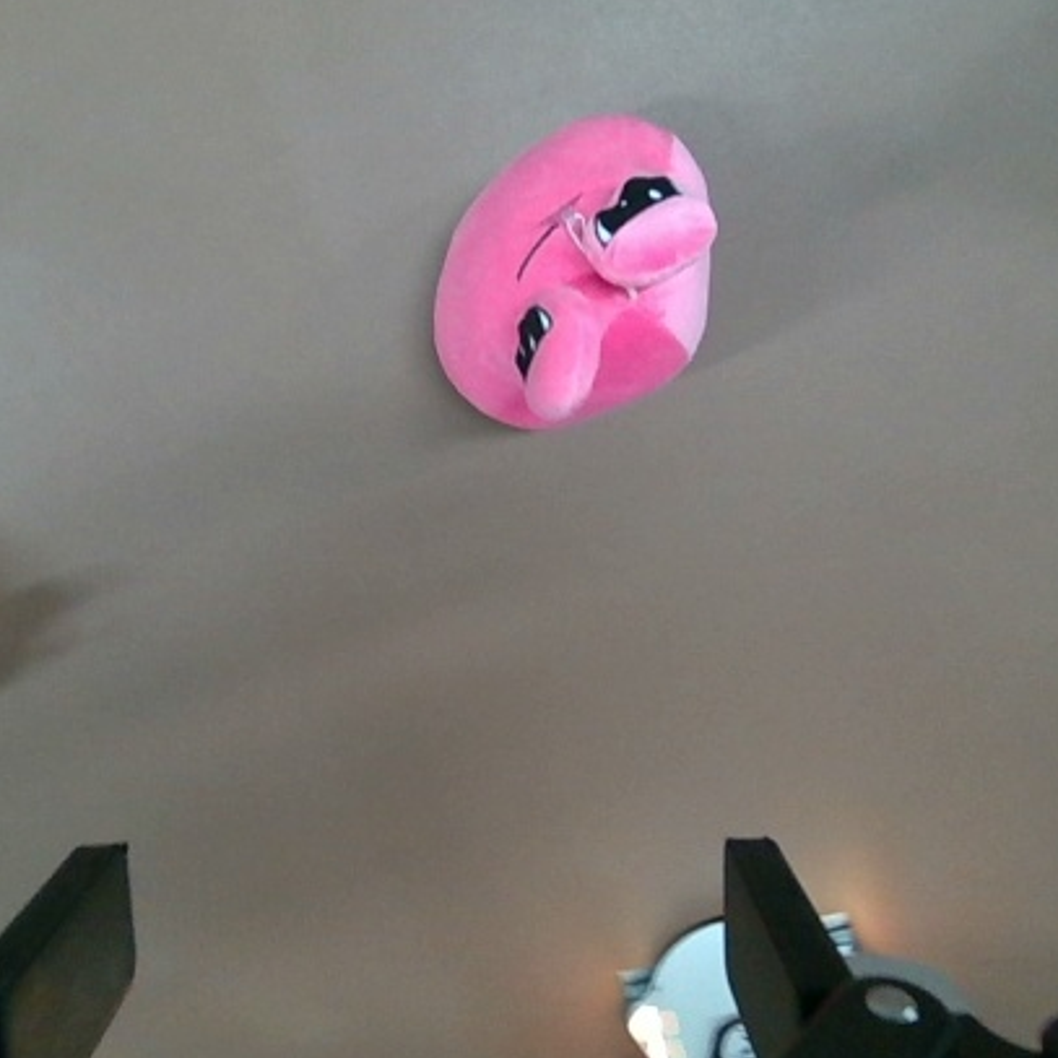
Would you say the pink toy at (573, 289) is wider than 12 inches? No
